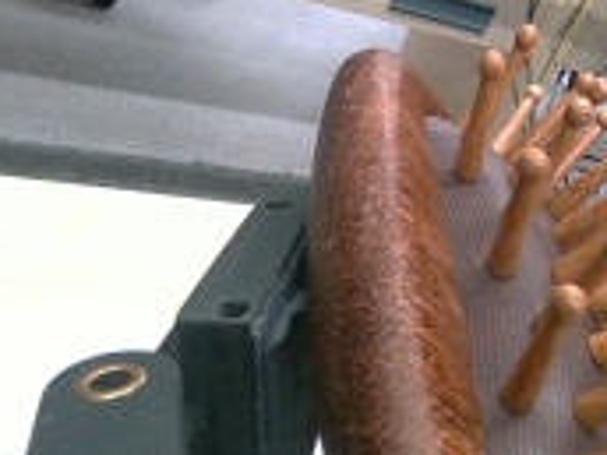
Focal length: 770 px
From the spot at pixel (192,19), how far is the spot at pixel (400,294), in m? 1.85
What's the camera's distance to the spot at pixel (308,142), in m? 1.59
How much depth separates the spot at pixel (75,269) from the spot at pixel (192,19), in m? 1.54
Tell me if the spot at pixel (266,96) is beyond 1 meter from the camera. yes
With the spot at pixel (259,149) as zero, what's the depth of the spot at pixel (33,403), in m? -1.28
